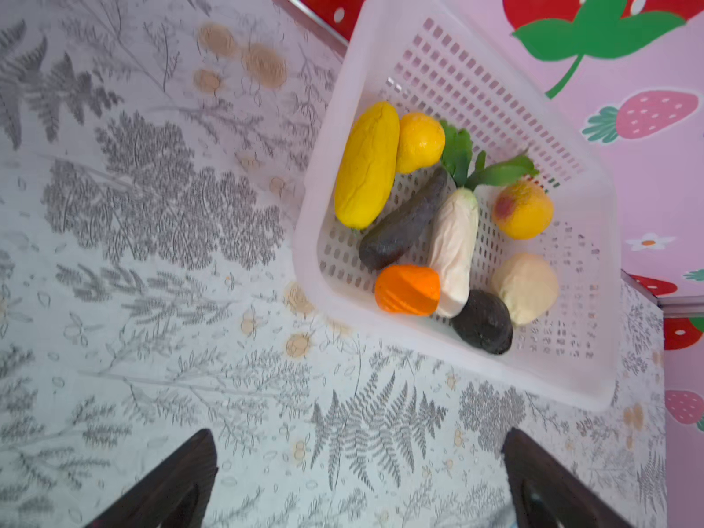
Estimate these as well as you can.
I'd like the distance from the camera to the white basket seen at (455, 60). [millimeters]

Roughly 280 mm.

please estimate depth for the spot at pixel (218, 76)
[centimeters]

Roughly 26.3 cm.

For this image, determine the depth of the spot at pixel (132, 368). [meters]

Roughly 0.205 m.

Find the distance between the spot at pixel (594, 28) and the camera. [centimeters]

Roughly 27.9 cm.

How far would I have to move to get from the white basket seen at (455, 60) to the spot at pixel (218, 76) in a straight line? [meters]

Roughly 0.213 m.

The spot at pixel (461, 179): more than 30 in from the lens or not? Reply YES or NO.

NO.

